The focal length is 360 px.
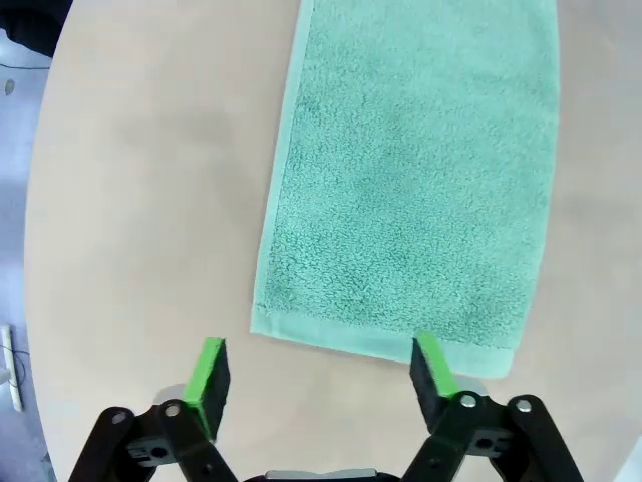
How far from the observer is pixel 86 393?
0.799 feet

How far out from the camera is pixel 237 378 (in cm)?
23.1

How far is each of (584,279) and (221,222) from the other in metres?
0.248

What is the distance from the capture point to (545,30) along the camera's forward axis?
18.3 centimetres

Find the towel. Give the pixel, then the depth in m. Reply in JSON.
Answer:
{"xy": [411, 180], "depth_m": 0.205}

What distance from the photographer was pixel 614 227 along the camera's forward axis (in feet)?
0.657

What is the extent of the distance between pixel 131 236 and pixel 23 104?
1573 mm

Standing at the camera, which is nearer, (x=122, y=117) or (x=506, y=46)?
(x=506, y=46)

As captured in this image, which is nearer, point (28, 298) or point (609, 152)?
point (609, 152)

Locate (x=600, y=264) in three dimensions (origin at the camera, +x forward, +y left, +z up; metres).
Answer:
(0.205, -0.199, -0.012)

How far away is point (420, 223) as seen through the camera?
208 millimetres

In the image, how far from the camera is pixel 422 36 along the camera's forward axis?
192 millimetres

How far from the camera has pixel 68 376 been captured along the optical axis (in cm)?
24.3

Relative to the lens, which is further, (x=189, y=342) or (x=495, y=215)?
(x=189, y=342)

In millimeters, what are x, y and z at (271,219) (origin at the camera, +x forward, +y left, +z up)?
(213, 29, 17)

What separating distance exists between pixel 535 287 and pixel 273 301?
0.170 m

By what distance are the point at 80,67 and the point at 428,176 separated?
259mm

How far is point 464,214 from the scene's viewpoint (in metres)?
0.206
